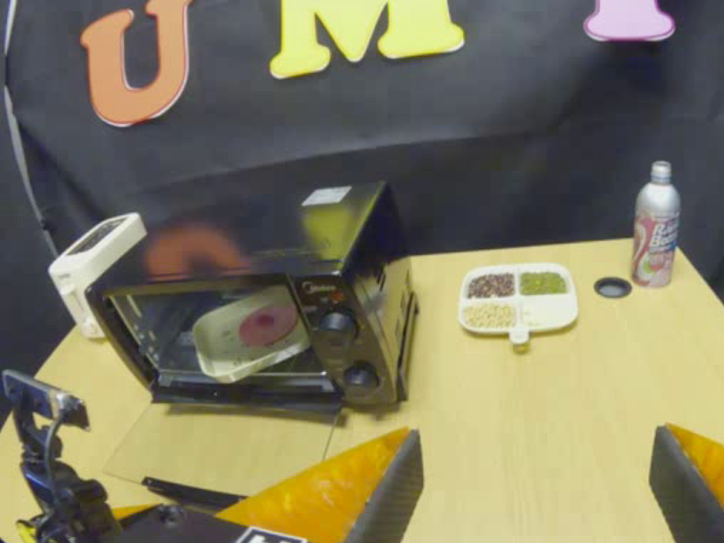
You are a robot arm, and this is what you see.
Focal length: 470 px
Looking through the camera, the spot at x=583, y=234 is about 750 mm away.
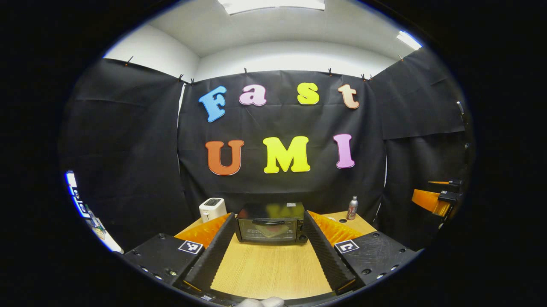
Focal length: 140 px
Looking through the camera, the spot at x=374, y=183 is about 856 mm away.
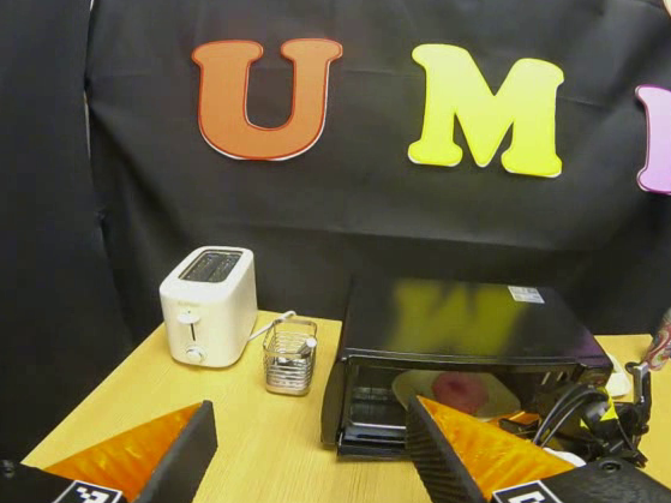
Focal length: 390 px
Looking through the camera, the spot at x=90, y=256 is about 710 mm away.
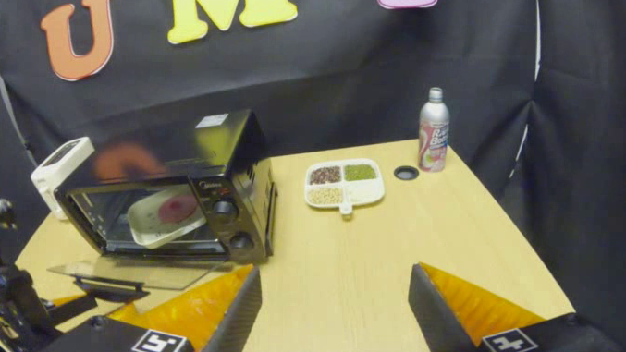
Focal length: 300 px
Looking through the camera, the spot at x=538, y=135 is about 716 mm away.
